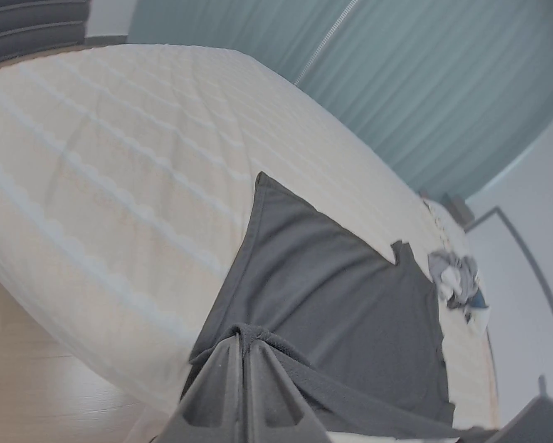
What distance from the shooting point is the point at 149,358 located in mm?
136

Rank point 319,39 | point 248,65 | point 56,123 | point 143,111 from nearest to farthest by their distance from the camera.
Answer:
point 56,123 < point 143,111 < point 248,65 < point 319,39

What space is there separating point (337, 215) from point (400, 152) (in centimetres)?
151.1

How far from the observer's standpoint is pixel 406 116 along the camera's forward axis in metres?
1.408

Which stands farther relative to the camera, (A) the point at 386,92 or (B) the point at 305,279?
(A) the point at 386,92

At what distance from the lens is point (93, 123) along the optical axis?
21.5 centimetres

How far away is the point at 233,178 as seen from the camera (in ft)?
1.045

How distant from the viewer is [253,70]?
2.945ft

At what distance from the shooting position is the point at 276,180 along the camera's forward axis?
0.387 m

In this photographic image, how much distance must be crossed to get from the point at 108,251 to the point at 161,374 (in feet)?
0.389

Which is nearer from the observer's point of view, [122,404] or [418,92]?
[122,404]

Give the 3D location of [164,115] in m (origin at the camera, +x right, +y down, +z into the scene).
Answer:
(-0.183, -0.182, 0.314)

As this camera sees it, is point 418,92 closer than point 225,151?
No

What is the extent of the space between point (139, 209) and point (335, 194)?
424 millimetres

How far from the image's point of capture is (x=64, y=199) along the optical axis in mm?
148

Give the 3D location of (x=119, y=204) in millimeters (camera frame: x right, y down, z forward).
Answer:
(-159, -19, 185)

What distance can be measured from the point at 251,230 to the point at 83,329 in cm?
21.1

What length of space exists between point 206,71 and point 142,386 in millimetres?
748

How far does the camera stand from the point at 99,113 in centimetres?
23.1

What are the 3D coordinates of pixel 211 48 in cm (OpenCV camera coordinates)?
(-26.9, -80.5, 81.3)

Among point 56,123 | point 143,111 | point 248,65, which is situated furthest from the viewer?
point 248,65

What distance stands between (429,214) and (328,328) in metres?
1.412

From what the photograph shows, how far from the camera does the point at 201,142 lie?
32.6 centimetres
